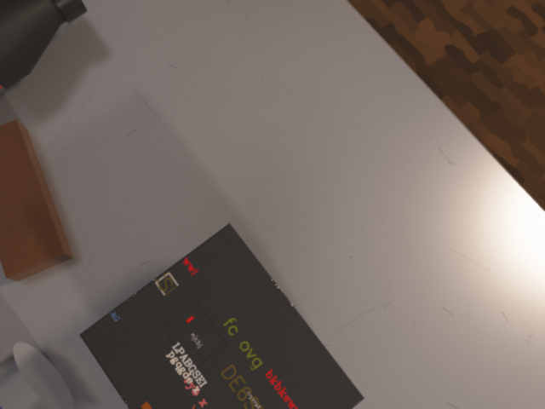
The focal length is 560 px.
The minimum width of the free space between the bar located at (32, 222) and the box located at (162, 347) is 0.05 m.
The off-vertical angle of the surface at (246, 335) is 90°.
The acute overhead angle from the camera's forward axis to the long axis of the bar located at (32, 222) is 24°.
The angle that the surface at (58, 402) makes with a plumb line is 0°.
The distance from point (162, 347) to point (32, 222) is 0.11 m.
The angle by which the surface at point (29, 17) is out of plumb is 45°.
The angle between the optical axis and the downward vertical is 14°.
